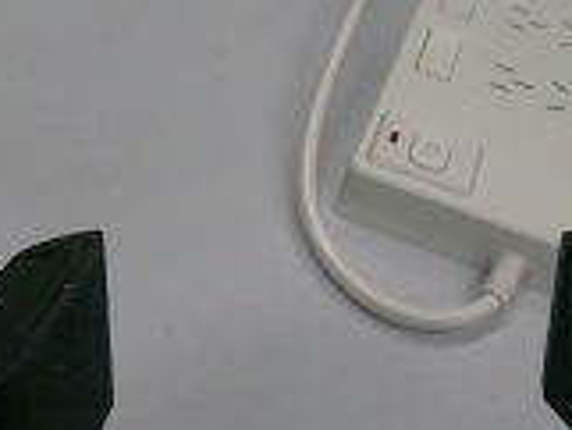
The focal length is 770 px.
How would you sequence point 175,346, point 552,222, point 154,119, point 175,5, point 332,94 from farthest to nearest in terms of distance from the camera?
point 175,5
point 332,94
point 154,119
point 552,222
point 175,346

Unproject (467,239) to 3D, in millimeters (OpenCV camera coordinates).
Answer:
(63, 9, 270)

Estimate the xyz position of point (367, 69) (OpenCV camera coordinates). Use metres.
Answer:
(0.035, -0.063, 0.343)

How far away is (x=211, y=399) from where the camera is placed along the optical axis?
22.9cm

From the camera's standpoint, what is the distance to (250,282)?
0.26 metres

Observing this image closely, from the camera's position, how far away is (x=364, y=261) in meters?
0.27

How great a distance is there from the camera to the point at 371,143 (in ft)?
0.91

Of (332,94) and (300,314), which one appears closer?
(300,314)

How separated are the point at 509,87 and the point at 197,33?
0.13 meters

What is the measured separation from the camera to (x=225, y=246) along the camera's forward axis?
0.876 feet

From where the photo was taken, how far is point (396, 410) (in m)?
0.24

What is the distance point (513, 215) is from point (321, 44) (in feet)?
0.42

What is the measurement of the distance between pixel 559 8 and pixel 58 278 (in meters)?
0.32

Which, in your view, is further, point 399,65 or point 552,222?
point 399,65

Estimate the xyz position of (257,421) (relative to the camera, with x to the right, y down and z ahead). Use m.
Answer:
(-0.009, 0.062, 0.226)

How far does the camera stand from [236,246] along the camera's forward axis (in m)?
0.27

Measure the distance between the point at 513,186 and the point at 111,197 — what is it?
0.14 meters

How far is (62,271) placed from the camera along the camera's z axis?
9.2 centimetres

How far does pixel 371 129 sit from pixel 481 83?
0.186 ft

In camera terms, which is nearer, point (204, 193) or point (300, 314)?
point (300, 314)

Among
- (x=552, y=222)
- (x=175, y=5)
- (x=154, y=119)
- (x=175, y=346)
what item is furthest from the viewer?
(x=175, y=5)

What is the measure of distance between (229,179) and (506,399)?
4.91 inches

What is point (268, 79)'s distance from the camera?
12.92 inches
